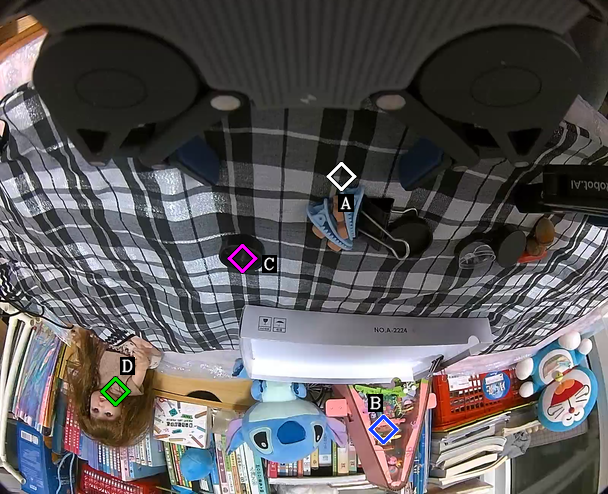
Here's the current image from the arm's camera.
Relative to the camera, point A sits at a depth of 15 centimeters.
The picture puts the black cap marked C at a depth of 22 centimeters.
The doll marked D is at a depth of 38 centimeters.
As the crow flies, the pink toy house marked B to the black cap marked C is 42 centimeters.
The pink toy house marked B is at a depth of 42 centimeters.
